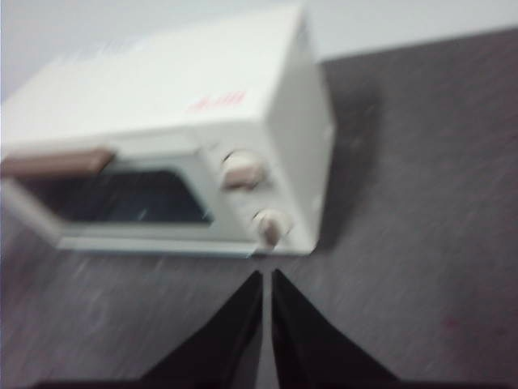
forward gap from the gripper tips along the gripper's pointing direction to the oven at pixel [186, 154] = 0.190 meters
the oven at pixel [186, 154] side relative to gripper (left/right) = Left
